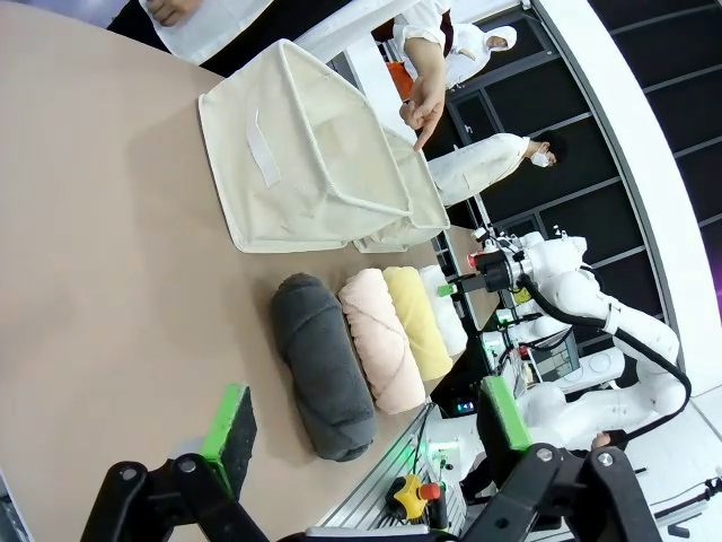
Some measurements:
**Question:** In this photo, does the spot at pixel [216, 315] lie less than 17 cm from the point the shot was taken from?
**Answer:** Nope

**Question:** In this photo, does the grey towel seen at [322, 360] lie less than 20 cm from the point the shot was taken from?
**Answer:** Nope

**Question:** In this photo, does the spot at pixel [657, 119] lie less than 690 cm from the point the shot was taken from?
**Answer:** Yep

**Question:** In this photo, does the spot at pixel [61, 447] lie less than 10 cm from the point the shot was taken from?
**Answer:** Nope

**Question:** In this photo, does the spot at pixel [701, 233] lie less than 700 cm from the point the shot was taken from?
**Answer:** Yep

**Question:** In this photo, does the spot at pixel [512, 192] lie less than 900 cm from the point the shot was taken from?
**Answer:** Yep

